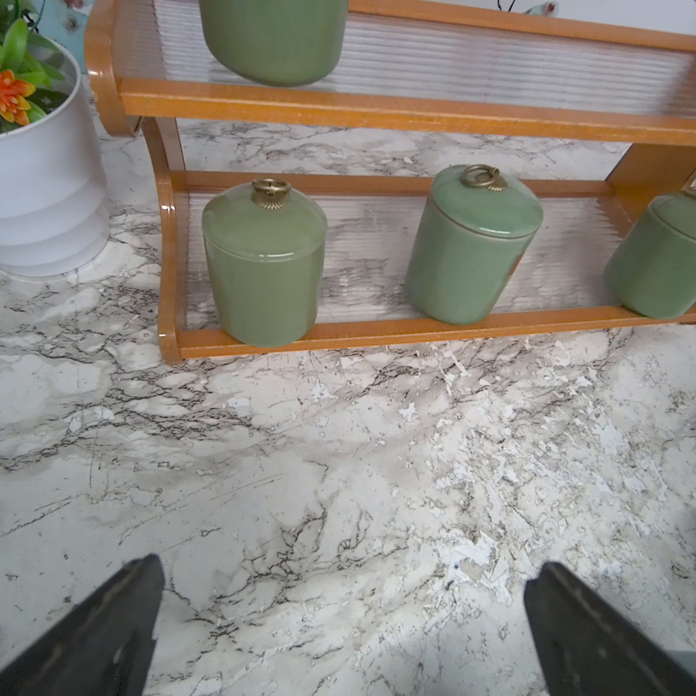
Would choosing the end green canister at x=264, y=223 be an error if the request was for whichever of the end green canister at x=264, y=223 and the sage green canister at x=484, y=213 is further left in the image?
1: yes 2: no
Answer:
2: no
If this picture were rotated 180 degrees, would the end green canister at x=264, y=223 end up to the right or left of the sage green canister at x=484, y=213?
1: left 2: right
Answer:
2: right
